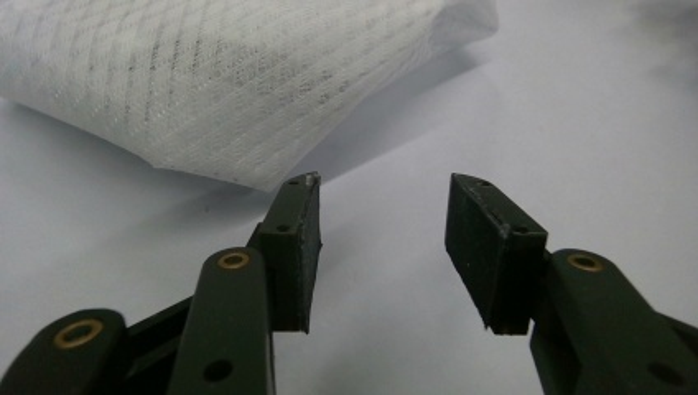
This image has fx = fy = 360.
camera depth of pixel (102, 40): 11 cm
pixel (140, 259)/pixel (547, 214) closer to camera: Pixel (140, 259)
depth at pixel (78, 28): 11 cm
